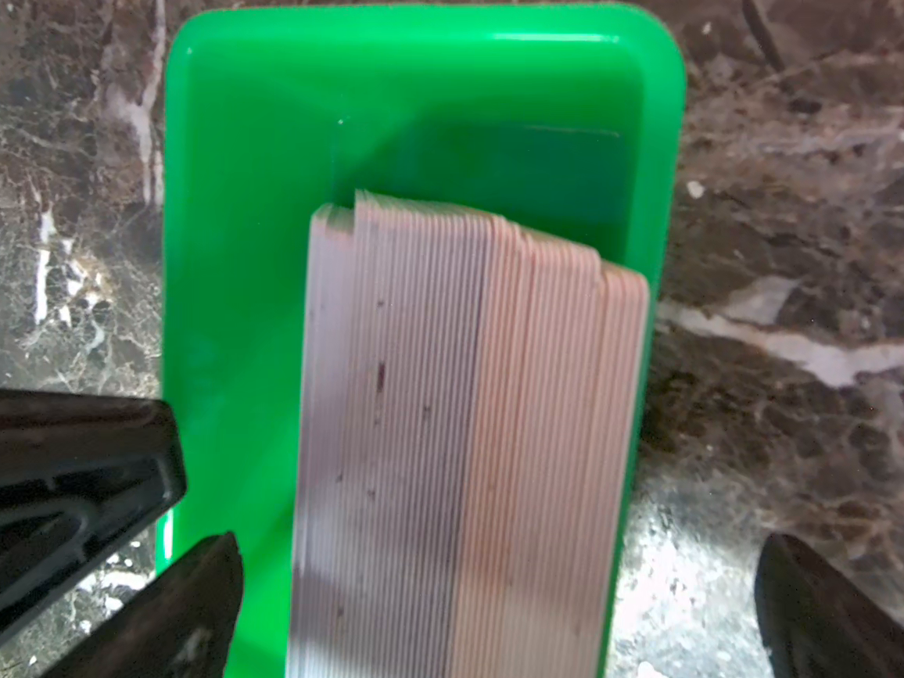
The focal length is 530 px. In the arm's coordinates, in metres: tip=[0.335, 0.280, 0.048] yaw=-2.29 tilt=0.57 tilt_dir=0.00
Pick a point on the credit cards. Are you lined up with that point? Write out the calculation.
Credit cards: at (463, 428)
Spot straight below the gripper: (488, 566)
Gap right in the picture ≈ 0.002 m
Gap up in the picture ≈ 0.028 m
Picture right, in the arm's axes = (cos(yaw), sin(yaw)) = (cos(-2.29), sin(-2.29)) = (-0.659, -0.752)
Picture up, in the arm's axes = (-sin(yaw), cos(yaw)) = (0.752, -0.659)
Move = gap right × picture right + gap up × picture up = 0.002 × (-0.659, -0.752) + 0.028 × (0.752, -0.659) = (0.020, -0.020) m
Goal = tip + move = (0.335, 0.280) + (0.020, -0.020) = (0.355, 0.260) m
Length of the move = √(0.020² + (-0.020)²) = 0.028 m
Lined up (within 0.02 m)? 0.028 ≥ 0.02, so no
